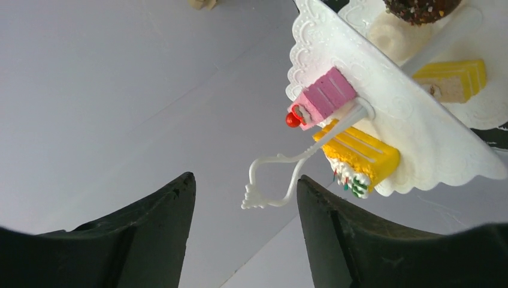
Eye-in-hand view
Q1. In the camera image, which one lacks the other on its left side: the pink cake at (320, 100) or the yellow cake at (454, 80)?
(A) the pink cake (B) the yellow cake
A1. (A) the pink cake

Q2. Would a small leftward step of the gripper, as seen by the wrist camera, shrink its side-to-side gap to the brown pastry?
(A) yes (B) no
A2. (B) no

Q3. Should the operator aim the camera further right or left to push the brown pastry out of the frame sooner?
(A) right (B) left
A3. (B) left

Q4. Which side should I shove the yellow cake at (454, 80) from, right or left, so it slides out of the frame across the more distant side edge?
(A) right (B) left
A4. (A) right

